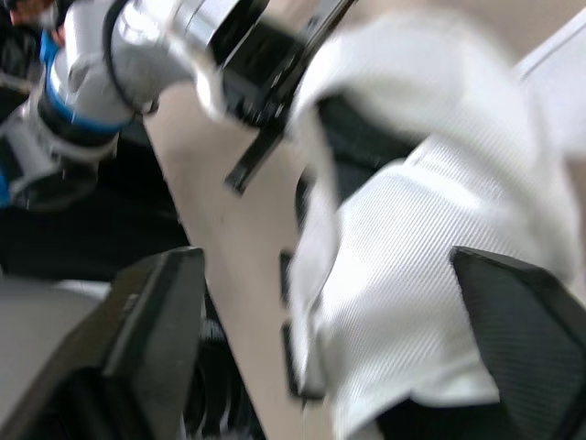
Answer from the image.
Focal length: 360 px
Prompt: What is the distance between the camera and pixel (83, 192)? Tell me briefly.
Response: It's about 32 cm away.

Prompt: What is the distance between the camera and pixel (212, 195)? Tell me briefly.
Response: It's about 29 cm away.

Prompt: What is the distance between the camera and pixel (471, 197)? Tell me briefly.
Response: It's about 10 cm away.

